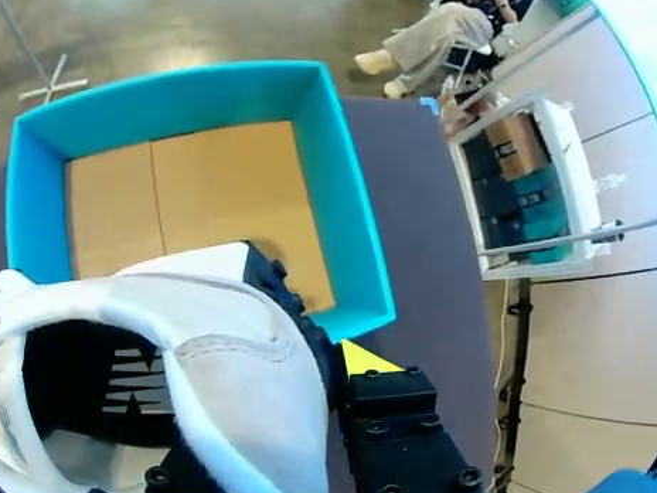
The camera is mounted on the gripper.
Would you say the surface at (140, 30) lies more than 40 cm from where the camera is?
Yes
Along the viewing direction, how far away is the surface at (210, 60) in cm? Reply in plain English.
Roughly 117.8 cm.
More than 10 cm between the camera and the surface at (218, 85)?
Yes
